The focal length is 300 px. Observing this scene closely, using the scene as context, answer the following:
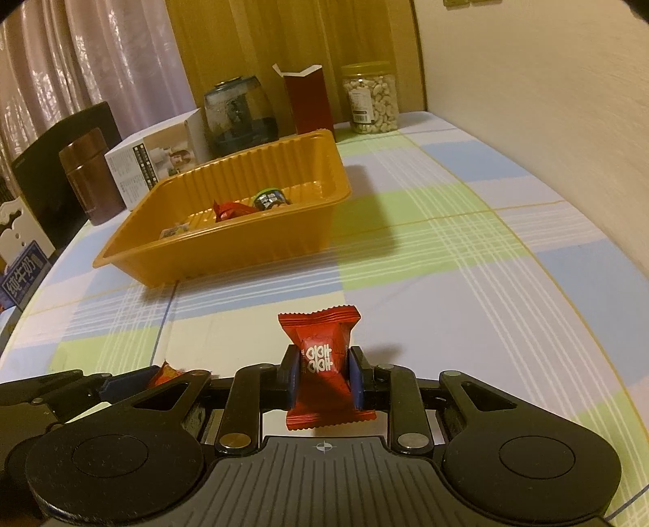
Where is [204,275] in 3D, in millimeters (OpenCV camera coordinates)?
(-124, -4, 299)

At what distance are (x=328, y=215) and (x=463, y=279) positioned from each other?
0.403 ft

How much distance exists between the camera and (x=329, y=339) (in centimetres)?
13.6

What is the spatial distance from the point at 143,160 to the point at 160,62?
111.4cm

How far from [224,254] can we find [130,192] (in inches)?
15.27

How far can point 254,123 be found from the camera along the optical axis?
1.597 ft

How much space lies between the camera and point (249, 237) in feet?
0.838

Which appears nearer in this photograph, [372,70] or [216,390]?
[216,390]

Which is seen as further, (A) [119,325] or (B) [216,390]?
(A) [119,325]

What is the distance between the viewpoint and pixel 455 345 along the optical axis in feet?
0.612

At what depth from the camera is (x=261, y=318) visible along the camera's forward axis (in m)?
0.242

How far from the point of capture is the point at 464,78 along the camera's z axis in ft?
1.352

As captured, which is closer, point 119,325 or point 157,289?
point 119,325

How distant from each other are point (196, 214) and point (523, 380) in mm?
447

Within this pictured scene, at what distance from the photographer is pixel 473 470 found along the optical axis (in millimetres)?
45

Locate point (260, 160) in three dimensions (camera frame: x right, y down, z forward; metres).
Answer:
(-0.087, -0.165, 0.390)

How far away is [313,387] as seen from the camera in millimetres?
128

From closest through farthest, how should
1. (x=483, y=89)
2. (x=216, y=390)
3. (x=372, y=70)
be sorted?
1. (x=216, y=390)
2. (x=483, y=89)
3. (x=372, y=70)

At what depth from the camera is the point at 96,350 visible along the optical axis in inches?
9.86

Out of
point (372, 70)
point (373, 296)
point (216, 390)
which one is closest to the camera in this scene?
point (216, 390)

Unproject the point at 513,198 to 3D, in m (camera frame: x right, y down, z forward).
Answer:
(0.221, -0.095, 0.296)

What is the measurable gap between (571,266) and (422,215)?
0.163 m

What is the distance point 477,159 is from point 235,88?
414 mm
